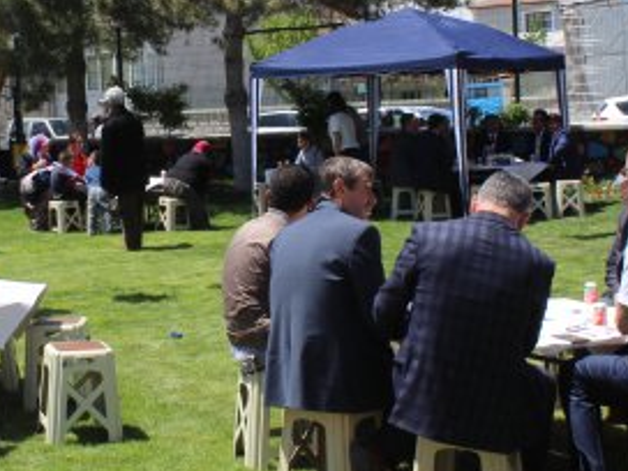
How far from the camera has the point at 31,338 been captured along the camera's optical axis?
7.04 m

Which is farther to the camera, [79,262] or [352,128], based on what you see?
[352,128]

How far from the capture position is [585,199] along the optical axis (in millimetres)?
16614

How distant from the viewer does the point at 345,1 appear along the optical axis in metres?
18.6

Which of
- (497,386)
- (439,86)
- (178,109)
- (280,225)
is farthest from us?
(439,86)

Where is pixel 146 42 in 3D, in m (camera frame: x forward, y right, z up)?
(18.91, -2.50, 2.88)

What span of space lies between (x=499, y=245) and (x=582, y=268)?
7.18 meters

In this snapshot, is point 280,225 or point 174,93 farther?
point 174,93

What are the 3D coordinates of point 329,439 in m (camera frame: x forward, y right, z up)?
(5.26, 0.05, -0.81)

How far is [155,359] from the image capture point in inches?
325

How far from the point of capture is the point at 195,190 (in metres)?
15.4

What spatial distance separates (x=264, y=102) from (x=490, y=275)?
29.9 meters

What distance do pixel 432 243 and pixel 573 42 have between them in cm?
3069

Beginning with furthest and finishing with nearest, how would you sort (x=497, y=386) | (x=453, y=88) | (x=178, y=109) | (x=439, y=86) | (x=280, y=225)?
(x=439, y=86) > (x=178, y=109) > (x=453, y=88) > (x=280, y=225) > (x=497, y=386)

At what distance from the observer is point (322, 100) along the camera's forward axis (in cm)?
2171

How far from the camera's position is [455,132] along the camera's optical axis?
47.8ft

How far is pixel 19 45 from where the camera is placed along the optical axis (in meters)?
17.9

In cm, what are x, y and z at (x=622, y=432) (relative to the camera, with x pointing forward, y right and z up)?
(640, 144, -92)

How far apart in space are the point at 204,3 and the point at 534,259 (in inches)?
531

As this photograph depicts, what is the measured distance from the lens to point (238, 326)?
5996 millimetres

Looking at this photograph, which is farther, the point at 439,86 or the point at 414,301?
the point at 439,86

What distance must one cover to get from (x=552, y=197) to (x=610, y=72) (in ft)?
62.6

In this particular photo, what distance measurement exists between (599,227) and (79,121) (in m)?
8.78
